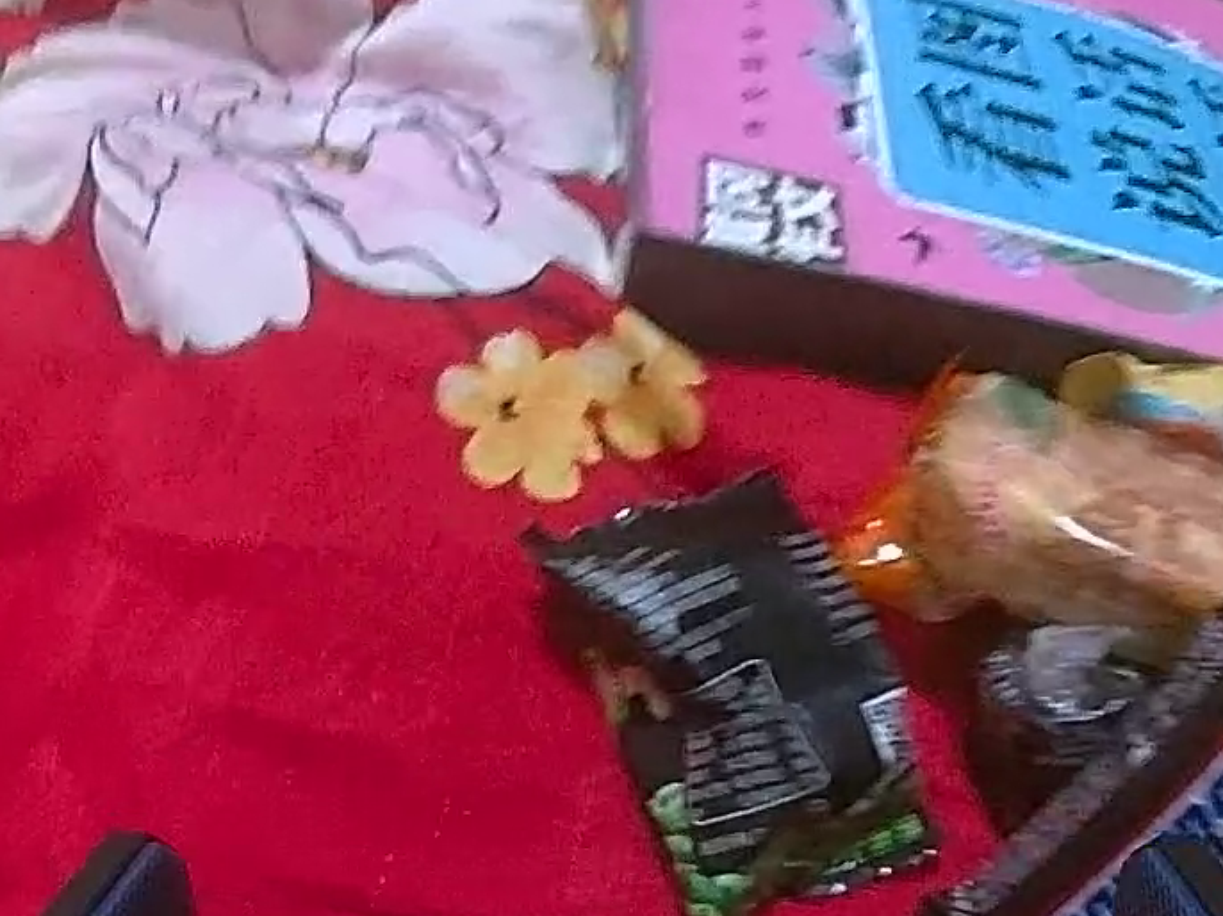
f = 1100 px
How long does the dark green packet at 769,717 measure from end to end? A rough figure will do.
Approx. 7 cm
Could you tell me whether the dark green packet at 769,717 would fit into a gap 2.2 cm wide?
No
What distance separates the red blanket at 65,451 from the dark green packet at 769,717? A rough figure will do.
Approx. 12 cm
